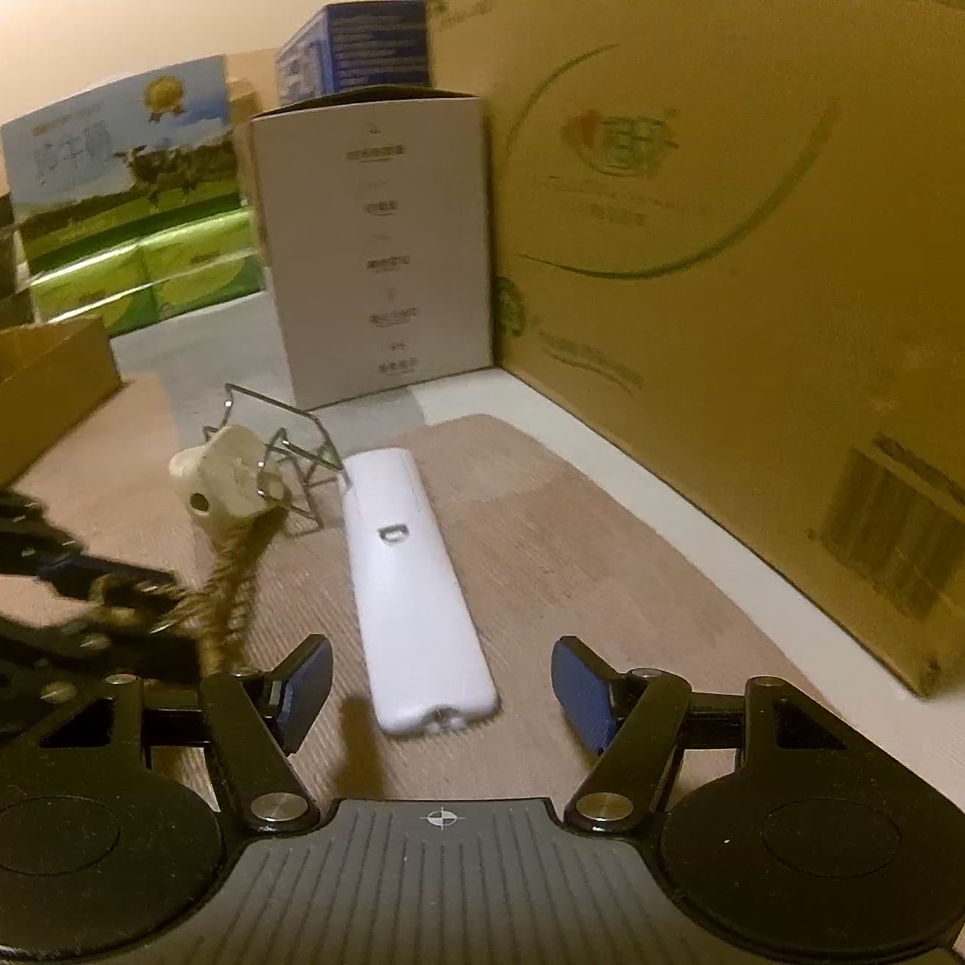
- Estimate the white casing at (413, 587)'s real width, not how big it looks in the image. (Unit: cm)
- 3.9 centimeters
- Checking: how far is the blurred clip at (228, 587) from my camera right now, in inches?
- 8.3 inches
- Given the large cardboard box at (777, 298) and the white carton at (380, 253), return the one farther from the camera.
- the white carton
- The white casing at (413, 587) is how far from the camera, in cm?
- 19.8 centimeters
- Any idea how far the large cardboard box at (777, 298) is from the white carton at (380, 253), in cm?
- 21.4 centimeters
